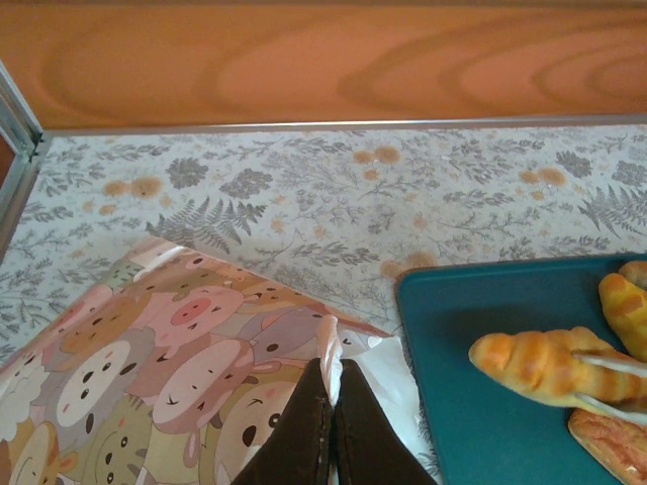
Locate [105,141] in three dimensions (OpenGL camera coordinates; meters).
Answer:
(-0.327, 0.149, -0.586)

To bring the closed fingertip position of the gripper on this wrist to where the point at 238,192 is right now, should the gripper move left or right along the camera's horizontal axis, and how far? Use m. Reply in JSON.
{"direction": "left", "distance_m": 0.121}

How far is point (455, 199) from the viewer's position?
56.7 cm

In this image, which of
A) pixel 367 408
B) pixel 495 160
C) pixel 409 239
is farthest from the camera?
pixel 495 160

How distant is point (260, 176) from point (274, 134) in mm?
94

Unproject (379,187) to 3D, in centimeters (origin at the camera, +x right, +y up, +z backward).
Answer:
(8.0, 7.8, -57.2)

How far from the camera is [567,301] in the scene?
474 mm

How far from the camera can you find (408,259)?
1.644ft

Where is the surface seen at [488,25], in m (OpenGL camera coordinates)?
(0.246, 0.323, -0.583)

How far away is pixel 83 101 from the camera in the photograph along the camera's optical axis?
23.28 inches

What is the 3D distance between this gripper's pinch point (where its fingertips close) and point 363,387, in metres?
0.02

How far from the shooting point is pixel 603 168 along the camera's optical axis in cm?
63.1

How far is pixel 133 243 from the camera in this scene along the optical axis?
48.5 centimetres

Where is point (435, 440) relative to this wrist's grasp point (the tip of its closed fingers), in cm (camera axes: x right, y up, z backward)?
(10.4, -15.7, -27.8)

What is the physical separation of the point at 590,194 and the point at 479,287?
10.86 inches

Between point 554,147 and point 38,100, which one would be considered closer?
point 38,100

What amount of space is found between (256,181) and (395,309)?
0.27 metres

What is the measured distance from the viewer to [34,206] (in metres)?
0.51

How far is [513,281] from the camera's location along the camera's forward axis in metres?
0.49

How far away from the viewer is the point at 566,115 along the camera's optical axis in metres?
0.72

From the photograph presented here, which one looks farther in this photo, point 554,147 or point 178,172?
point 554,147

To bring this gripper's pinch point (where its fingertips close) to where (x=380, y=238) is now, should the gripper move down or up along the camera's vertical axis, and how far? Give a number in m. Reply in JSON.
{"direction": "up", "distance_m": 0.036}

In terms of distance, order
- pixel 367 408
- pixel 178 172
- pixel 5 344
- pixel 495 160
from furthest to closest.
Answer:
pixel 495 160 > pixel 178 172 > pixel 5 344 > pixel 367 408

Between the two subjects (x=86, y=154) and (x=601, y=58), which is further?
(x=601, y=58)

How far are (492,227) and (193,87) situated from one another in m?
0.49

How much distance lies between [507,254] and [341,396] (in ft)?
1.66

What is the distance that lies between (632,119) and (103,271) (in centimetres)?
90.7
